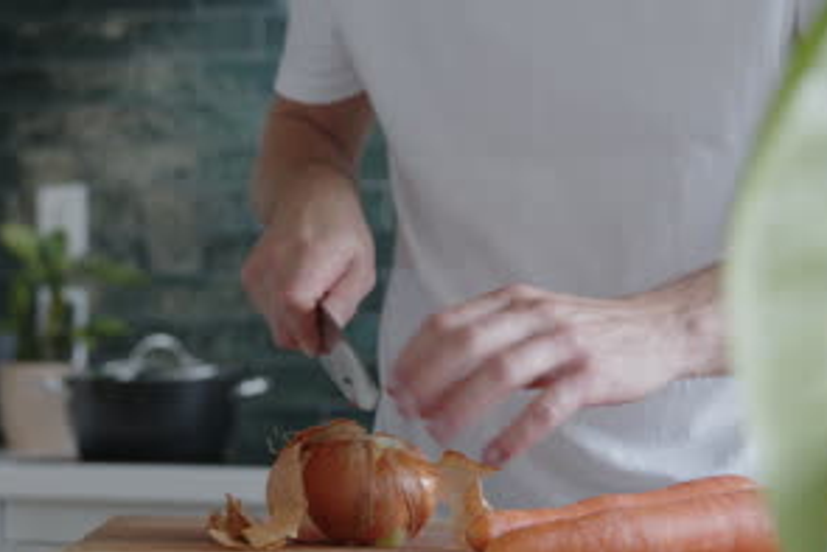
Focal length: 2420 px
- the onion located at x=354, y=486 depth from viewpoint: 1.51 metres
- the surface at x=632, y=180 depth: 1.78 metres
- nearer item, the carrot located at x=646, y=536 vs the surface at x=206, y=418: the carrot located at x=646, y=536
- the pot lid located at x=158, y=362 depth: 2.96 metres
- distance from camera to the surface at x=786, y=141: 0.86 metres
- sensor-to-surface at x=119, y=410 distance: 2.61 metres
- distance between the onion located at x=354, y=486 and the carrot located at x=646, y=536: 0.19 metres
- the pot lid located at x=158, y=362 distance from the surface at x=206, y=418: 0.31 metres
